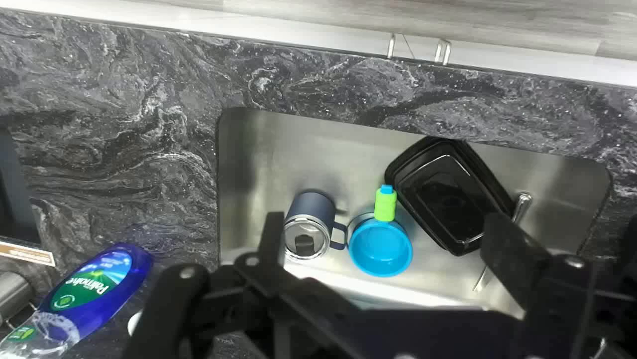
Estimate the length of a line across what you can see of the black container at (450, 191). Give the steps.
Actual size ~ 14.6 cm
Opposite edges: (416, 221), (483, 163)
Apparent size = sqrt((483 - 416)**2 + (221 - 163)**2) = 89 px
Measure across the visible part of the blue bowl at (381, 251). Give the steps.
Actual size ~ 11.9 cm
Opposite edges: (349, 248), (412, 248)
Apparent size = 412 - 349 = 63 px
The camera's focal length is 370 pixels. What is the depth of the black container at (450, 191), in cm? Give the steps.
Depth = focal length * actual size / apparent size = 370 * 14.6 / 89 = 60.7 cm
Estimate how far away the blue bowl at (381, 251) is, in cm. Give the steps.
Depth = focal length * actual size / apparent size = 370 * 11.9 / 63 = 69.9 cm
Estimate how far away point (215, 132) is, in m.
0.53
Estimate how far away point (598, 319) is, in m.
0.12
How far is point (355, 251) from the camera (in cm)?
71.8
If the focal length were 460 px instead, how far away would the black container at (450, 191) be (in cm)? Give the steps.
Depth = focal length * actual size / apparent size = 460 * 14.6 / 89 = 75.5 cm
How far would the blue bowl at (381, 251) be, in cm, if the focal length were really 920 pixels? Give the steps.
Depth = focal length * actual size / apparent size = 920 * 11.9 / 63 = 173.8 cm
